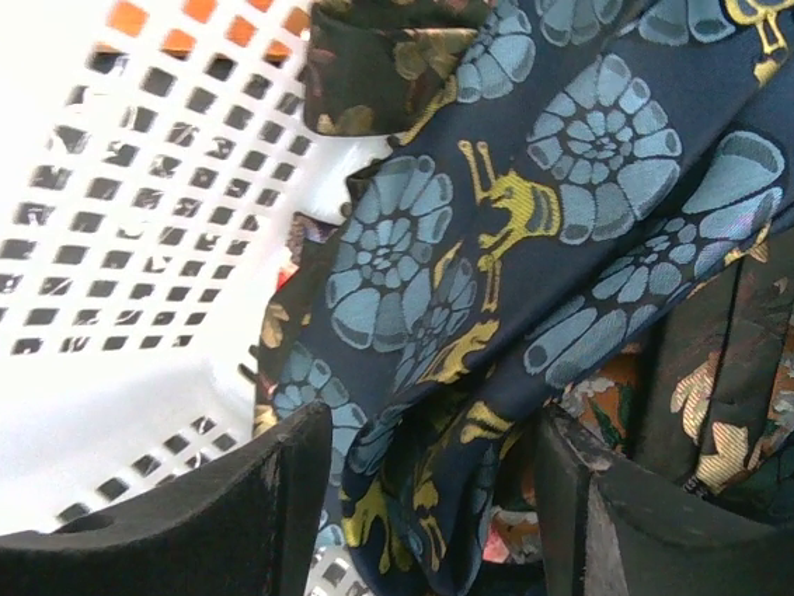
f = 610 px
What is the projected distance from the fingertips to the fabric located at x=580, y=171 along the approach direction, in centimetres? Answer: Approximately 2.9 centimetres.
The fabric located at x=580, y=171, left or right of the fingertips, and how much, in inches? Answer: Best guess: 1.3 inches to the right.
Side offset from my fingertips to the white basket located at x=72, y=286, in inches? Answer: Close to 3.9 inches to the left.
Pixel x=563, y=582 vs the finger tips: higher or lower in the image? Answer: In the image, pixel x=563, y=582 appears lower than the finger tips.
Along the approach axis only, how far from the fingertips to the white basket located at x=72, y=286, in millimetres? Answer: Looks like 39 millimetres.
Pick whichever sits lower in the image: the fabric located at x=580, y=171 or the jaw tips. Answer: The jaw tips are lower in the image.
